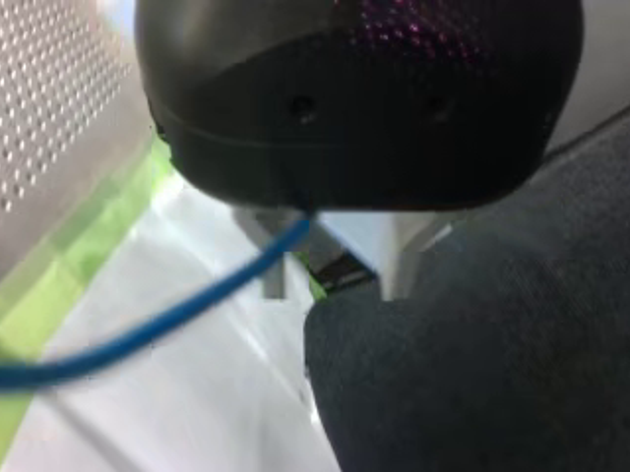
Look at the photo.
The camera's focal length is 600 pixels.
**How far into the scene is the spot at pixel [44, 217], counting from the camera? Round it.**
15 inches

**Does the spot at pixel [270, 423] lie beyond 9 inches of the camera?**
yes

**What distance is there between the spot at pixel [270, 423] and the spot at pixel [315, 341]? Round it.**
7 inches

**Compare the depth of the spot at pixel [315, 341] and the spot at pixel [388, 433]. Which is farther?**
the spot at pixel [315, 341]

**How far off is the spot at pixel [577, 174] from whoever took this picture? Round it.**
28 inches

